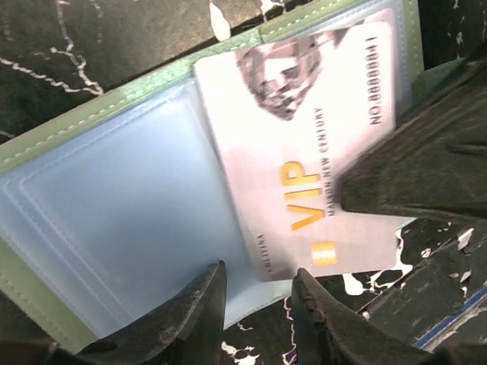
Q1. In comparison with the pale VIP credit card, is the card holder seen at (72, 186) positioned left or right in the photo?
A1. left

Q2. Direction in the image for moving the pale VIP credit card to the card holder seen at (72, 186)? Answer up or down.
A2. down

